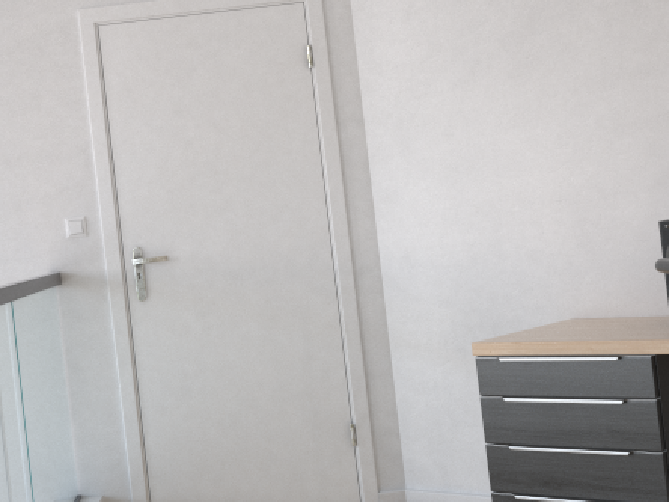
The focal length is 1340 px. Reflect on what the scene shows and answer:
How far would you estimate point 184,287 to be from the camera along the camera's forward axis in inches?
208

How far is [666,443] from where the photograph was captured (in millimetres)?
3963

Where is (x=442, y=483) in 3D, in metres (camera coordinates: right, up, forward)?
(0.41, -0.89, 5.25)

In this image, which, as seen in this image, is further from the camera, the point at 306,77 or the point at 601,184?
the point at 306,77

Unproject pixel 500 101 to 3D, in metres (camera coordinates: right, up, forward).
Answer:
(0.60, 0.54, 4.89)

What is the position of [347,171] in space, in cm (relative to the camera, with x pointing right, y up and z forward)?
(5, 32, 533)

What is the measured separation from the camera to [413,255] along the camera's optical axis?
5.23m

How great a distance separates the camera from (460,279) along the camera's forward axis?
5.09 meters

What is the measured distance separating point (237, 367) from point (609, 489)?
1738 mm

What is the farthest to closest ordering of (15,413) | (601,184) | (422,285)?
(422,285) > (601,184) > (15,413)

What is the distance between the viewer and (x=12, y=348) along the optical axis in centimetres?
419

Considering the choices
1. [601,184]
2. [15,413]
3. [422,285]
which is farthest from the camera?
[422,285]

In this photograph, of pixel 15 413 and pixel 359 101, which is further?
pixel 359 101

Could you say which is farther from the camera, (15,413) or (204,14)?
(204,14)

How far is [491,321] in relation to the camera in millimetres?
5019

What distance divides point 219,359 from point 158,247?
0.50 metres

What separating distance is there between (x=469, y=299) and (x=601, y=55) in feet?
3.44

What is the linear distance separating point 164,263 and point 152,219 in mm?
180

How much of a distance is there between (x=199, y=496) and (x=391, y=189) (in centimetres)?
143

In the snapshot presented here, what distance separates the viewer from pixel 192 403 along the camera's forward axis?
17.4 ft

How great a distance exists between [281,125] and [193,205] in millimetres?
471

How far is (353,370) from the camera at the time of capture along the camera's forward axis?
5.33 meters

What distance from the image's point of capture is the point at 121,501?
5.29 m
